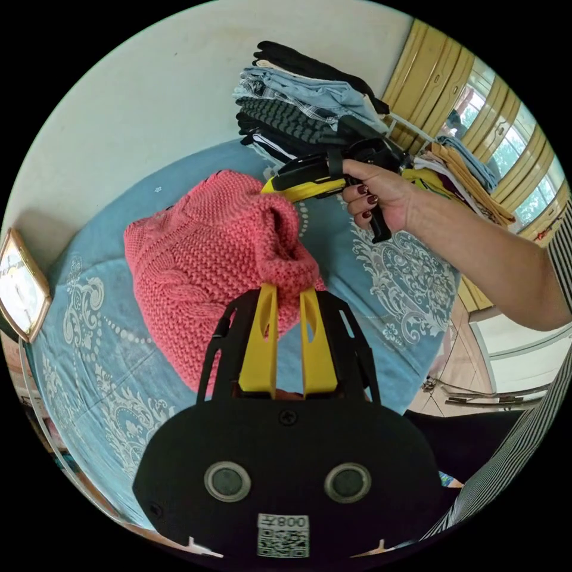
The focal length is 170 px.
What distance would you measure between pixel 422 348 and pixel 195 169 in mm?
877

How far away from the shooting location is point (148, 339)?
0.266 m

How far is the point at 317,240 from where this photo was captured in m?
0.397

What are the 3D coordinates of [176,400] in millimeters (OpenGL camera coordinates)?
(-221, -215, -239)

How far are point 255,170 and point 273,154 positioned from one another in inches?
3.63

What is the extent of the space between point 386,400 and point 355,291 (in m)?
0.260

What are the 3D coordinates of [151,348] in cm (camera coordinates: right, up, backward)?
(-28.2, -11.8, -26.2)

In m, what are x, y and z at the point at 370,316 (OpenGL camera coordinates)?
(0.186, -0.057, -0.347)

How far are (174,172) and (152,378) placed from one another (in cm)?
63.5

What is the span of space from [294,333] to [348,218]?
0.358 meters

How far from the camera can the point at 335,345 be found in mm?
78

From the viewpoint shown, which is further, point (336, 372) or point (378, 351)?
point (378, 351)

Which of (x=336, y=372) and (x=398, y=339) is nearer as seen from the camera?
(x=336, y=372)

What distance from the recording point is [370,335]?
13.05 inches

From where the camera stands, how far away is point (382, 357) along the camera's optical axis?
31.5 cm

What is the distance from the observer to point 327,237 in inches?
15.93

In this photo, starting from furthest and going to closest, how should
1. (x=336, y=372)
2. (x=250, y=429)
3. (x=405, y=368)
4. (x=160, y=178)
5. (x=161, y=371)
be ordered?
(x=160, y=178)
(x=405, y=368)
(x=161, y=371)
(x=336, y=372)
(x=250, y=429)

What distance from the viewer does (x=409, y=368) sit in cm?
30.9

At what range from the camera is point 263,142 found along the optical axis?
17.80 inches

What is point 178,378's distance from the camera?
0.257 metres

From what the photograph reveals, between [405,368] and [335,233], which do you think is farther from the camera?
[335,233]

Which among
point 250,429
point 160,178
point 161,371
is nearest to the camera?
point 250,429

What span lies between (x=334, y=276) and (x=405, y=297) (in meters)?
0.210
